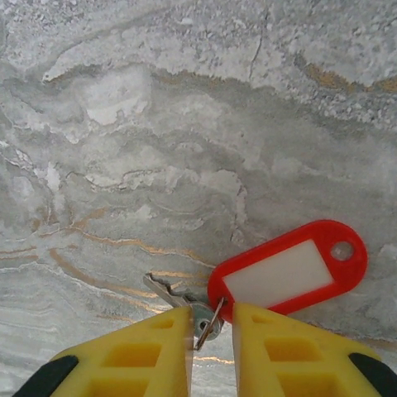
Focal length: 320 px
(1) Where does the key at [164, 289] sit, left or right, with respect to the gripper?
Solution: left
